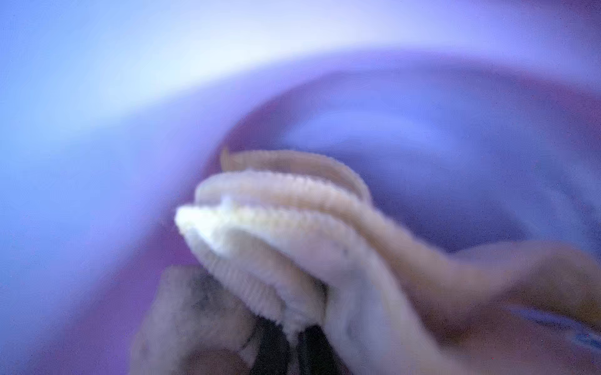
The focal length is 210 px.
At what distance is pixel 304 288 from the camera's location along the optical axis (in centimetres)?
7.8

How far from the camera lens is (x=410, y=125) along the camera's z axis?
0.215 ft

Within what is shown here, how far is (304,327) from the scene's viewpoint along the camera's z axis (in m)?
0.07

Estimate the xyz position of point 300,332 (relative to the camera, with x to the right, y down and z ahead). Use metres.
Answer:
(0.002, 0.048, 0.074)

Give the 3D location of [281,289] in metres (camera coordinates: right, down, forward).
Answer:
(-0.005, 0.036, 0.077)

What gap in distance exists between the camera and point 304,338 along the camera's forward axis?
0.07 metres

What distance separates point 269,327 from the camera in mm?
73

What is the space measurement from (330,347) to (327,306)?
0.01 metres

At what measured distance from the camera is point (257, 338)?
0.267 feet

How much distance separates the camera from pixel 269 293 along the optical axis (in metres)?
0.08

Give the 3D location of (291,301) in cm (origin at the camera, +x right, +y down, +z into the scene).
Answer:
(-0.1, 4.0, 7.7)

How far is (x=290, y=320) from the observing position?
7.6cm

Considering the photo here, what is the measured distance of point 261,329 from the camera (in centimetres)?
8.2
